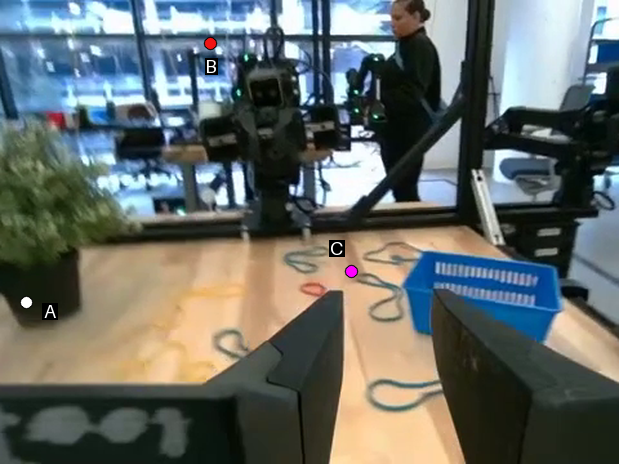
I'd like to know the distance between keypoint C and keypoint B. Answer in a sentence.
Measured in 3D, the distance from keypoint C to keypoint B is 158.1 inches.
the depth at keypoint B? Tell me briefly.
The depth at keypoint B is 159.2 inches.
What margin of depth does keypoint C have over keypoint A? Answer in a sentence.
The depth of keypoint C exceeds that of keypoint A by 4.5 inches.
